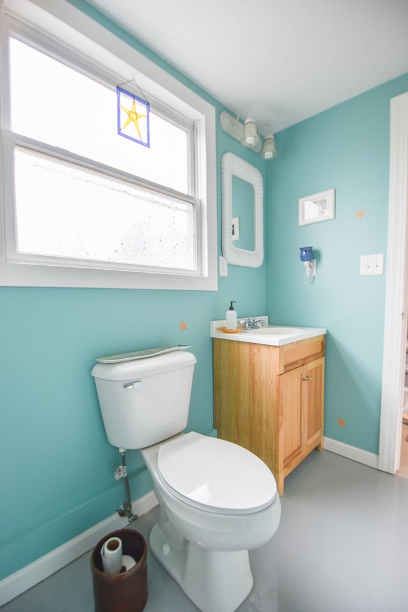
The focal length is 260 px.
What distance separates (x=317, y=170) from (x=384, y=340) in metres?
1.21

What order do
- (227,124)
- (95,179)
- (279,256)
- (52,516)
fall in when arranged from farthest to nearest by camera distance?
(279,256), (227,124), (95,179), (52,516)

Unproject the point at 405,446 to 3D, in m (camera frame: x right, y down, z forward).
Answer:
(1.44, 1.01, 1.87)

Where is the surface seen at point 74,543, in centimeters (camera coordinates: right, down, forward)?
(-52, 96, 105)

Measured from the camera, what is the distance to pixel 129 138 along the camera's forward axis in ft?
4.32

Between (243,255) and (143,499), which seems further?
(243,255)

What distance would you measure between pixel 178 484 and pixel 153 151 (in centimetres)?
157

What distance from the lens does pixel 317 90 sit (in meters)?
1.59

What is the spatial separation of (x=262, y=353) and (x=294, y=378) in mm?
252

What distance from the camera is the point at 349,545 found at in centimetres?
111

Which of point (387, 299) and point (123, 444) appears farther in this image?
point (387, 299)

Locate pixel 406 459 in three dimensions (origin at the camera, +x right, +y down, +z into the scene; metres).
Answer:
(1.33, 1.01, 1.71)

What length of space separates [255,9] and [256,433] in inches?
79.3

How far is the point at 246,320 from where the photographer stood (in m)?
1.88

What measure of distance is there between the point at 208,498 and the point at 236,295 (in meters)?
1.29

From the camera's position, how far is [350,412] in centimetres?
171

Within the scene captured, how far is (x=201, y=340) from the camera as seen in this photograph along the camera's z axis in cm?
162

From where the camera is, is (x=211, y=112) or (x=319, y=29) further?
(x=211, y=112)

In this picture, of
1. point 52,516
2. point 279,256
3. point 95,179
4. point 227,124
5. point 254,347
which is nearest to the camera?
point 52,516

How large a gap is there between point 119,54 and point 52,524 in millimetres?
1999

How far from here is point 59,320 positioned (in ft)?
3.40

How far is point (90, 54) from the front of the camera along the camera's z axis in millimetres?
1177

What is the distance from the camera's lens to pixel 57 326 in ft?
3.38
